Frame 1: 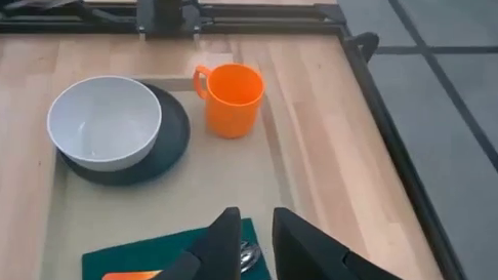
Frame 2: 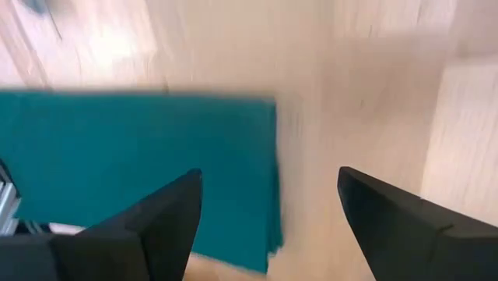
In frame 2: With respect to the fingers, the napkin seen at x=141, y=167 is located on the left.
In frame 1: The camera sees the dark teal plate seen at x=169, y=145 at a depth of 50.6 cm.
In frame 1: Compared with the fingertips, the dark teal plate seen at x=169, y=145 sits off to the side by 9.5 cm left.
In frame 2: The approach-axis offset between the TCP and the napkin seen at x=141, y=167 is 6.7 cm.
